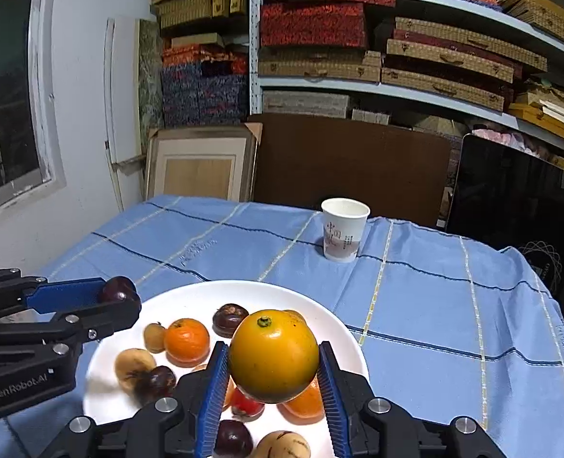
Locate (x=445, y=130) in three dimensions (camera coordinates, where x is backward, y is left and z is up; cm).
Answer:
(-108.0, -69.1, 44.5)

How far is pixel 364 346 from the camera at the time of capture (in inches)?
11.79

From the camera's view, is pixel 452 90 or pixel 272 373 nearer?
pixel 272 373

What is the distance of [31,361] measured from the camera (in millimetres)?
67

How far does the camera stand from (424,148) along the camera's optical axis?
1086 mm

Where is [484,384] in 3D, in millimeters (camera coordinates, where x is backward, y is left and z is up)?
(-236, -228, -160)

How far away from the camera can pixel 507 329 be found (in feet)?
0.960

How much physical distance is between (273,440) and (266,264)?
0.296 m

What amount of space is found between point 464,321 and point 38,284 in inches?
17.78

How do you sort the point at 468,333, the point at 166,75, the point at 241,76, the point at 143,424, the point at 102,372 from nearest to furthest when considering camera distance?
the point at 143,424 → the point at 102,372 → the point at 468,333 → the point at 241,76 → the point at 166,75

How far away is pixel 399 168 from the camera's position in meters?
1.147

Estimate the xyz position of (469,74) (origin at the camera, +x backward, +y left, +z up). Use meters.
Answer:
(-0.913, -0.758, 0.669)

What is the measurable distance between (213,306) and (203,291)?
2.1 centimetres

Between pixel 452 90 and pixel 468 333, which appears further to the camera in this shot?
pixel 452 90

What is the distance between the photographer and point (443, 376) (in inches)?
10.01

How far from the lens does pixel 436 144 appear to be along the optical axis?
1.060m

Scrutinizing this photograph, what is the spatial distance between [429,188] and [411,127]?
0.940 feet

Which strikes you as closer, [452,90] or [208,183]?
[452,90]

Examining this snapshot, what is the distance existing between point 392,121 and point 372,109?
105 mm

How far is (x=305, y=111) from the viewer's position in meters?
1.269

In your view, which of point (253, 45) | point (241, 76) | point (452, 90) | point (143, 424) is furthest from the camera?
point (241, 76)

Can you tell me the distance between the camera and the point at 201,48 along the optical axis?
139.6cm

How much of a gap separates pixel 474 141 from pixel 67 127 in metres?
1.716
